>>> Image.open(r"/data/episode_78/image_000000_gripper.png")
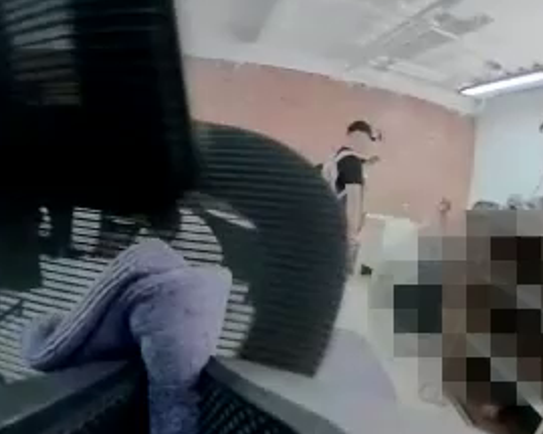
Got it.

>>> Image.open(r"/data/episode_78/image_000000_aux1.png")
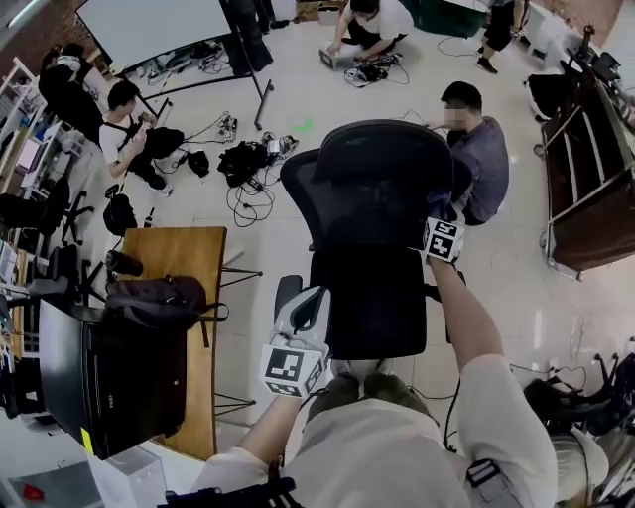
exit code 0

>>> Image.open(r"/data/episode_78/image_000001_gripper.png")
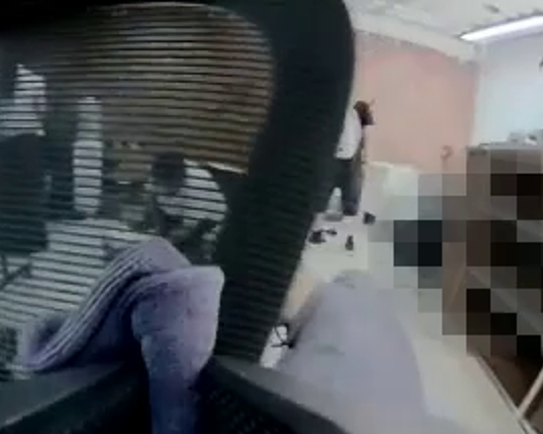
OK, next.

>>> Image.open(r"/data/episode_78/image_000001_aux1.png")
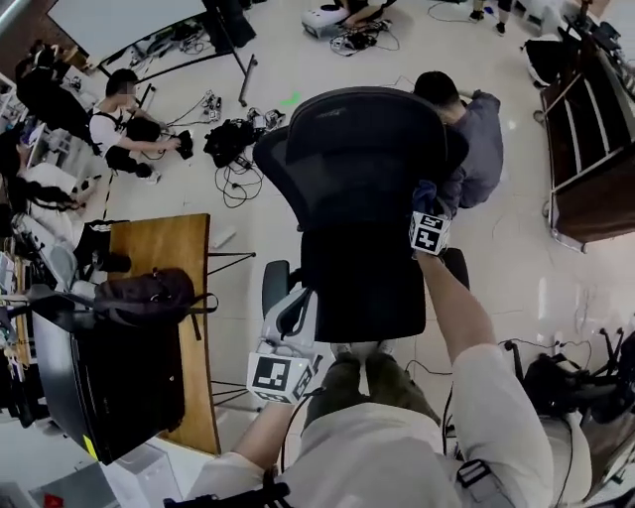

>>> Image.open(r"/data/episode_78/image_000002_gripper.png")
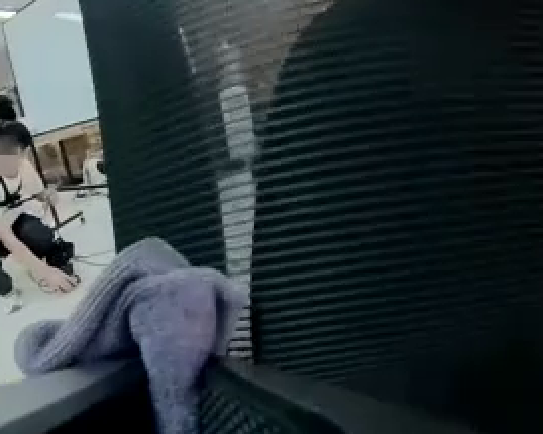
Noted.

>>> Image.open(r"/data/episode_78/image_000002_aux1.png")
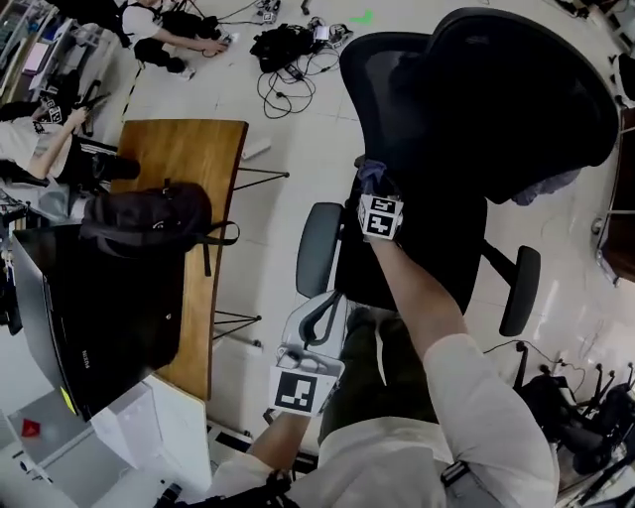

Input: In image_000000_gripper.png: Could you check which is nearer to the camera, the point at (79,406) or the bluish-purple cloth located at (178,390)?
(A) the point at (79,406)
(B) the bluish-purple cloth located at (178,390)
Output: (A) the point at (79,406)
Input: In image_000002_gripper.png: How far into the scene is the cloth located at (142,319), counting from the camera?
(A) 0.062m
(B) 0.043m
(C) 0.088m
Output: (C) 0.088m
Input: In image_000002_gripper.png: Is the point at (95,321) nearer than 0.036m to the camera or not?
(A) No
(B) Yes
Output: (A) No
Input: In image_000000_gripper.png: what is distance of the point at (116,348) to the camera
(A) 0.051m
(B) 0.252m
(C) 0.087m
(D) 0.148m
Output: (C) 0.087m
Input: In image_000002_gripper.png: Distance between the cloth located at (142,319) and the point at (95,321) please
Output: 0.016m
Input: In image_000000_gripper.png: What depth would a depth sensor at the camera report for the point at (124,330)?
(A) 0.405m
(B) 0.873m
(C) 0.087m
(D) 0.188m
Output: (C) 0.087m
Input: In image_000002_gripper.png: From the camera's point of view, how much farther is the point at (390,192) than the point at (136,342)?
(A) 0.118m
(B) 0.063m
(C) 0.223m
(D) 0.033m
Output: (B) 0.063m
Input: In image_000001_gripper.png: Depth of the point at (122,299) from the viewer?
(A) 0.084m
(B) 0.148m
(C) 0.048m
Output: (A) 0.084m
